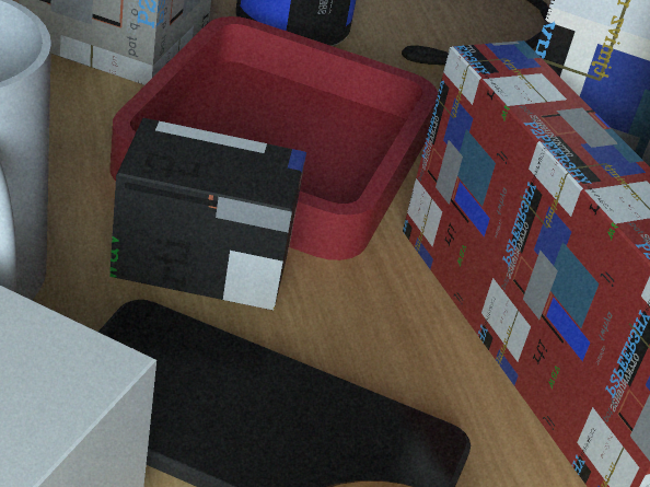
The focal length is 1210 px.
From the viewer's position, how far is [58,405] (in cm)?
34.6

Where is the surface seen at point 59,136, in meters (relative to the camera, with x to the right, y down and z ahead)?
(-0.125, -0.051, 0.574)

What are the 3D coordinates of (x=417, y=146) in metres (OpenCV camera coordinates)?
(0.046, -0.048, 0.597)

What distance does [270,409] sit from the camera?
0.447m

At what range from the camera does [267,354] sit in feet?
1.543

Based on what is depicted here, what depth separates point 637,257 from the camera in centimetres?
40.7

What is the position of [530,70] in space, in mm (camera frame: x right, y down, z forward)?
(84, -71, 493)

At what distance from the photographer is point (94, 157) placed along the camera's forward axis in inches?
22.28

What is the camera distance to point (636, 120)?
51.0 cm

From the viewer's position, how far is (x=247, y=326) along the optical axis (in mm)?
493

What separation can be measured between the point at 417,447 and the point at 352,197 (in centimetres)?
15.9

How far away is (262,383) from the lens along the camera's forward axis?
0.457 metres

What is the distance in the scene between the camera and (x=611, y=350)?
0.428 meters

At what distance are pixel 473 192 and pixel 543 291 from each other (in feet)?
0.192
